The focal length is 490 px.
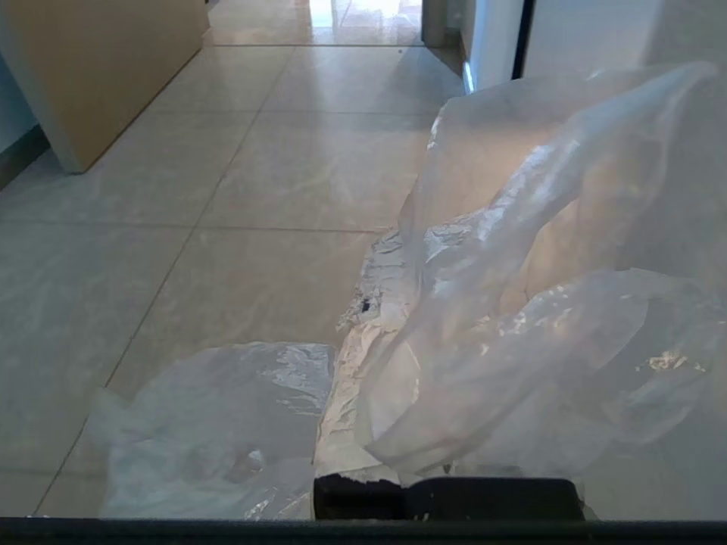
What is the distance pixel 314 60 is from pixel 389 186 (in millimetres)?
941

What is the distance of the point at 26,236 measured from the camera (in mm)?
1203

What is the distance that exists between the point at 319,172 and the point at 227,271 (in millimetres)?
422

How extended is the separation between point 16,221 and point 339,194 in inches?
32.03

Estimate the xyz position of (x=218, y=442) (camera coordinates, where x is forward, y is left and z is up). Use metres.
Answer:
(0.781, 0.231, -0.270)

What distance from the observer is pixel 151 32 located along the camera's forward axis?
170.2 centimetres

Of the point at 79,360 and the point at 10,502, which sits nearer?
the point at 10,502

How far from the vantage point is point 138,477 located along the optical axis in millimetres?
743

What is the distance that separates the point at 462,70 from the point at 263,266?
3.791 ft

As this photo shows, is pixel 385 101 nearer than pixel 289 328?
No

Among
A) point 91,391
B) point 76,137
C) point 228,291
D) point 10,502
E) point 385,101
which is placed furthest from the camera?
point 385,101

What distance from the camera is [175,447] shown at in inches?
30.59

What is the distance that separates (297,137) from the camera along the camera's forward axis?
4.936 feet

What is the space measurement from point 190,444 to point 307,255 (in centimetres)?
47.7

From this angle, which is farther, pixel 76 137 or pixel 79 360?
pixel 76 137

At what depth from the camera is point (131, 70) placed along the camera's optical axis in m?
1.594

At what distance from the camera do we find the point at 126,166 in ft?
4.661

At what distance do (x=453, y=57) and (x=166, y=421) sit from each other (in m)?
1.699

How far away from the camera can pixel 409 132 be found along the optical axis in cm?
150.2

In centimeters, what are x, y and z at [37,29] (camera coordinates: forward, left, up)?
(120.4, 79.1, 59.0)

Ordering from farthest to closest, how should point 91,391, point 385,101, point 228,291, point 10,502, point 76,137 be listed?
point 385,101
point 76,137
point 228,291
point 91,391
point 10,502

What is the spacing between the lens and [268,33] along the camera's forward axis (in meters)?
2.224

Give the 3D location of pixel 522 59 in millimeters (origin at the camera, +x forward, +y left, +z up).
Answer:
(1382, -451, 604)
